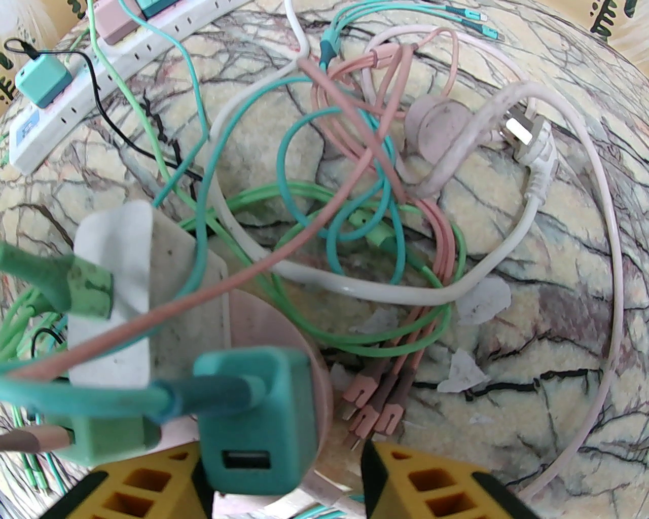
If the teal adapter near (257, 451) tows the pink adapter near (113, 22) behind it, which way is the pair heading in the image, right or left?
right
To line the teal adapter near (257, 451) up horizontally with the pink adapter near (113, 22) in the image, which way should it slide, left or right?
left
Would a depth camera at this viewpoint give the teal adapter near (257, 451) a greater depth reading than the pink adapter near (113, 22)?
no
Under the rule 'ignore the teal adapter near (257, 451) unless it is the nearer of it and the pink adapter near (113, 22) to the lens', is the teal adapter near (257, 451) ignored?
no
